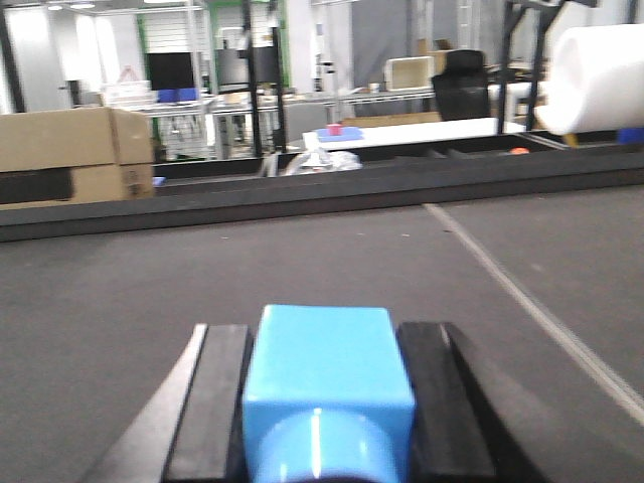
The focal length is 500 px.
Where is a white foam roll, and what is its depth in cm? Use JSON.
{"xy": [596, 86], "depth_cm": 144.8}
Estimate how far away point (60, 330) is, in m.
0.747
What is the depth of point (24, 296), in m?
0.870
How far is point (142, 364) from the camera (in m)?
0.650
